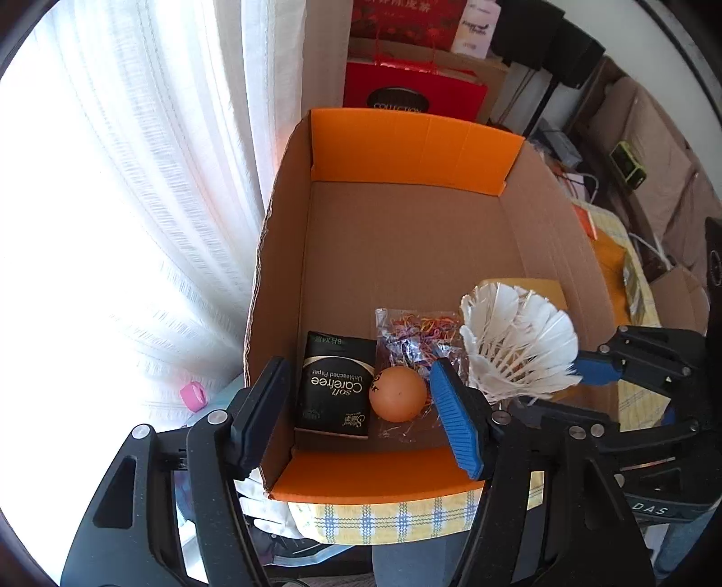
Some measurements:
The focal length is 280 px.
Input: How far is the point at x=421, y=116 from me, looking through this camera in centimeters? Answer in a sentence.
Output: Measured from the camera, the point at x=421, y=116 is 22.4 cm away.
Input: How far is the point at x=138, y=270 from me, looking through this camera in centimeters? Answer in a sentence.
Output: Measured from the camera, the point at x=138, y=270 is 18.3 cm away.
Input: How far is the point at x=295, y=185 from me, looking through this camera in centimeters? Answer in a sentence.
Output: Measured from the camera, the point at x=295, y=185 is 21.7 cm away.
